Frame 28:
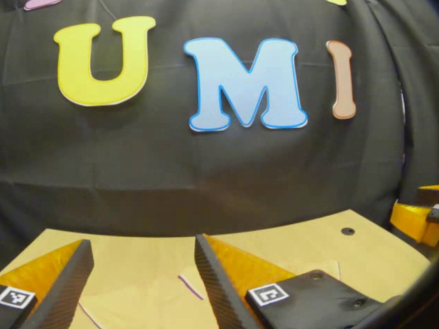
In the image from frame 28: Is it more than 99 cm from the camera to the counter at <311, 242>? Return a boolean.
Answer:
false
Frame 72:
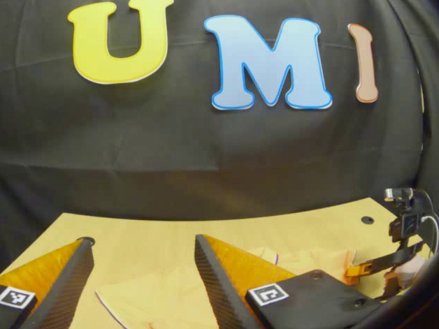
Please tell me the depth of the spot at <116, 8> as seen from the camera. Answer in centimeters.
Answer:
54.3 cm
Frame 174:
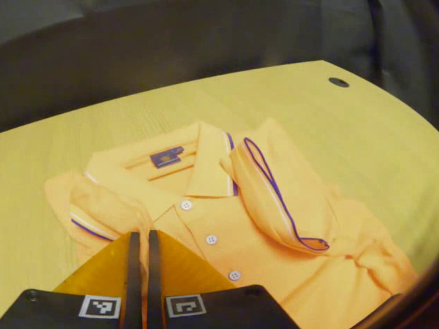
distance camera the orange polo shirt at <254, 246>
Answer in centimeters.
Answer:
18.5 cm
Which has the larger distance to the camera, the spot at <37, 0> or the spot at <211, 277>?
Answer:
the spot at <37, 0>
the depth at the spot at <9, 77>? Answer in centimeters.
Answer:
24.1 cm
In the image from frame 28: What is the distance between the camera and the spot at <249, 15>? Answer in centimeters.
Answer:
67.9 cm
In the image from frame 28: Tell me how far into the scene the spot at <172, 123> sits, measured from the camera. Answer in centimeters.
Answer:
66.3 cm
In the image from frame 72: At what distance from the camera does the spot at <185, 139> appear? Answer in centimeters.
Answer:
64.2 cm
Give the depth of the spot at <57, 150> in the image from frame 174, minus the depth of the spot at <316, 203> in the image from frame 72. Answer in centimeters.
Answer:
-51.8 cm
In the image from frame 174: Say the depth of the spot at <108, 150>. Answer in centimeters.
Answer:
25.5 cm
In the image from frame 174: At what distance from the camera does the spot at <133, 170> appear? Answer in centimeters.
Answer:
23.8 cm
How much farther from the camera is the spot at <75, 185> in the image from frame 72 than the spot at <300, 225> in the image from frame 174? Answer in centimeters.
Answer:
43.5 cm
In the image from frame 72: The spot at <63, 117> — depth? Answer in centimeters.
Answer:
56.9 cm
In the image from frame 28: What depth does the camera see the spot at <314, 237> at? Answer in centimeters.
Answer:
69.7 cm
